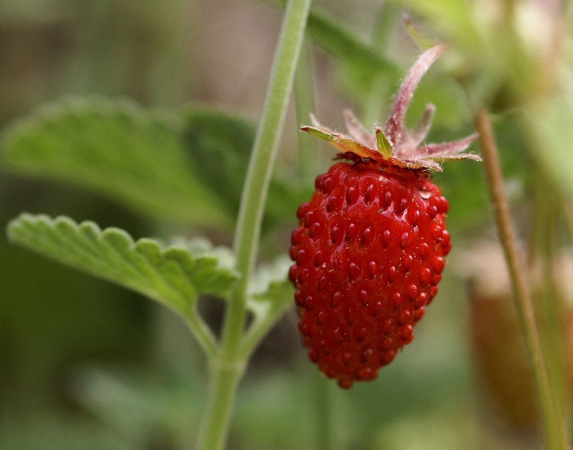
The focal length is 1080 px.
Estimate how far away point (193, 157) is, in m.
0.103
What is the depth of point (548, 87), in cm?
8.4
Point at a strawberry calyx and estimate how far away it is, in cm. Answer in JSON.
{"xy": [396, 132], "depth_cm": 7.0}
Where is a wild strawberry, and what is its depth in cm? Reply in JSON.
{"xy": [371, 240], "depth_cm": 7.0}
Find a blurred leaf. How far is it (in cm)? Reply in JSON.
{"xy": [125, 258], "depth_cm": 7.5}
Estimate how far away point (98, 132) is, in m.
0.100
